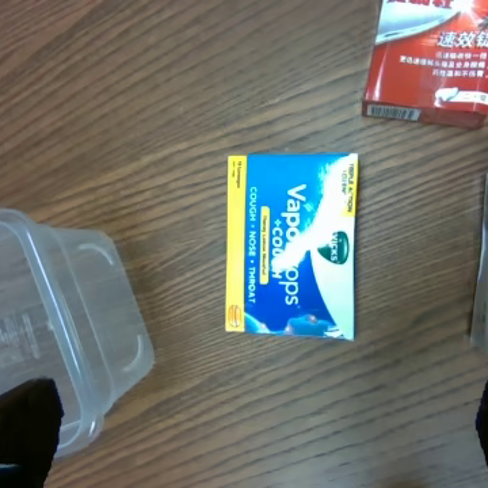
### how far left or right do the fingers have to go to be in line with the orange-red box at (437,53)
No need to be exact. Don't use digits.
Ninety-eight millimetres to the right.

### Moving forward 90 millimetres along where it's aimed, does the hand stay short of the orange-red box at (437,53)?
Yes.

